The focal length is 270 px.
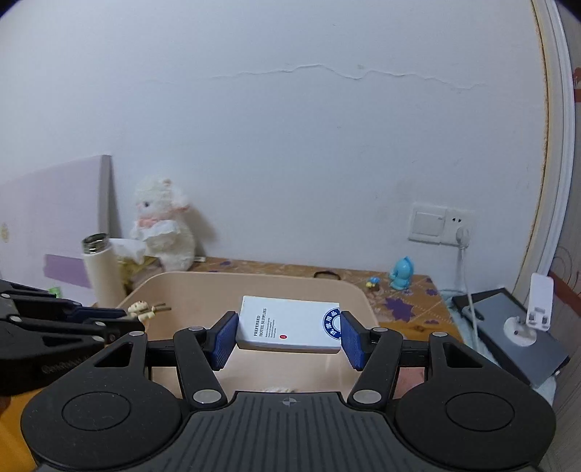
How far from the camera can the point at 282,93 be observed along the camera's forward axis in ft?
1.656

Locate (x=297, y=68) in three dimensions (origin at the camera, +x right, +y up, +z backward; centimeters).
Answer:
(1.8, 39.7, -47.6)

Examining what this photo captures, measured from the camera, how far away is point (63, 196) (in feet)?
2.005

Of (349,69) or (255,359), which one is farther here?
(349,69)

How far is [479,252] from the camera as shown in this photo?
1.914ft

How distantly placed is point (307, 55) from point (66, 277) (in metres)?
0.950

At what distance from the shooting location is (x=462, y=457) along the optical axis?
3.3 centimetres

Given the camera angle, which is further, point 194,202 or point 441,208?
point 194,202

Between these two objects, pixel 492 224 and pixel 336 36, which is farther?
pixel 492 224

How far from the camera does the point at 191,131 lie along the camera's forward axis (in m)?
0.562

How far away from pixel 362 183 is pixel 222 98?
36.8cm

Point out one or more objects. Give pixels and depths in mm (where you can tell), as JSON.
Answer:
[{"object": "dark tablet", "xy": [499, 310], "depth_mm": 515}, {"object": "blue round logo", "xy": [327, 323], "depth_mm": 139}, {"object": "wall socket", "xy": [441, 227], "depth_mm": 572}, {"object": "bear clip", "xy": [143, 310], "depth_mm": 190}, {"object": "blue figurine", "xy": [401, 277], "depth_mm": 549}, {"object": "hair tie", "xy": [326, 273]}]

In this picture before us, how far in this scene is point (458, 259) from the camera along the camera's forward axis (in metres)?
0.602

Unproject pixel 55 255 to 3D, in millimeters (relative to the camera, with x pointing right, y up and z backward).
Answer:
(-790, 1, -666)

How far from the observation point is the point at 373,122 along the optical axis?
505 millimetres

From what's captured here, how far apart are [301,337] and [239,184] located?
527mm

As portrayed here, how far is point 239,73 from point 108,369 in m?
0.616

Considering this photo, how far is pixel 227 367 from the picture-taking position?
360 mm
